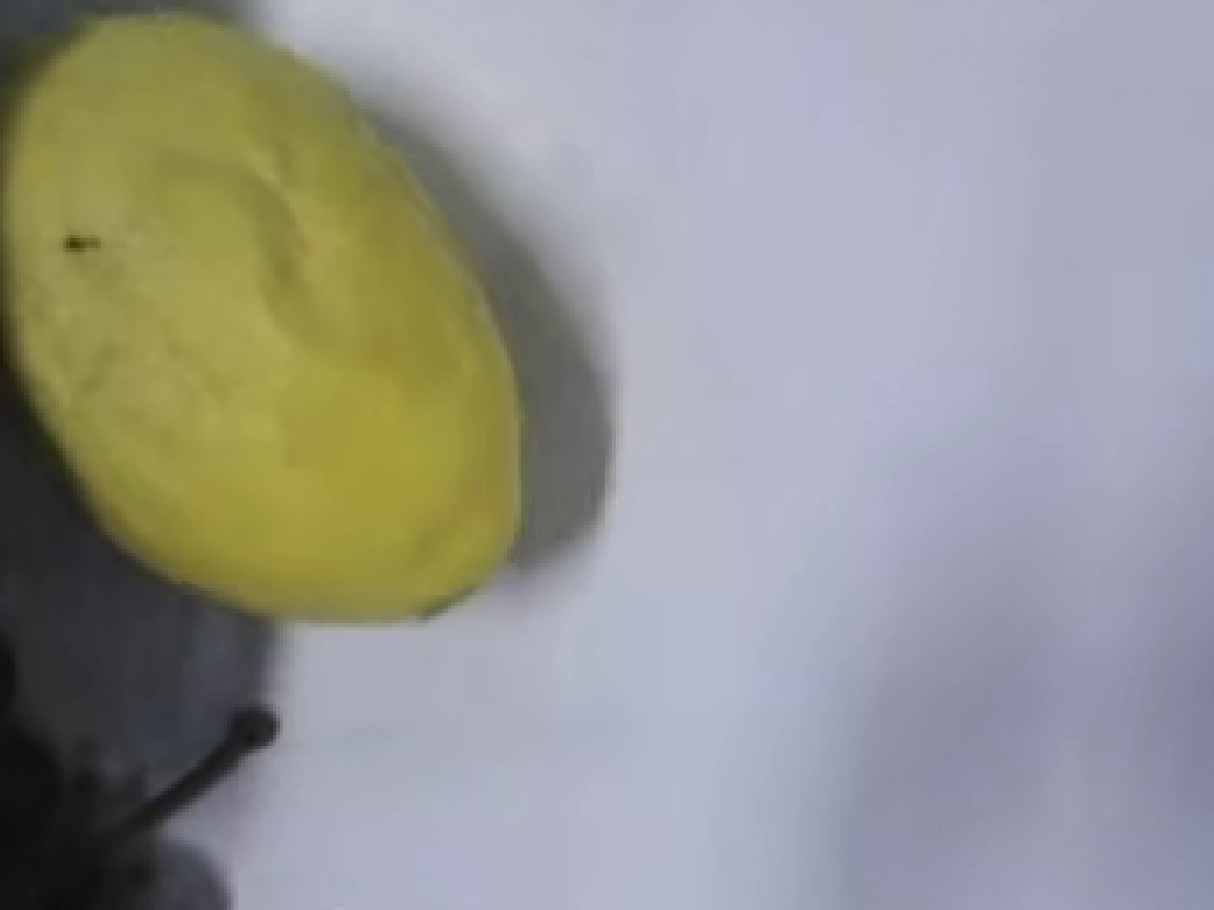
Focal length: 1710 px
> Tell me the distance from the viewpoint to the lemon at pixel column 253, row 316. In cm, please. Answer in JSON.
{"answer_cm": 19.5}
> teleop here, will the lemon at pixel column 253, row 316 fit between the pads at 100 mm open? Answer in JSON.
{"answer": true}
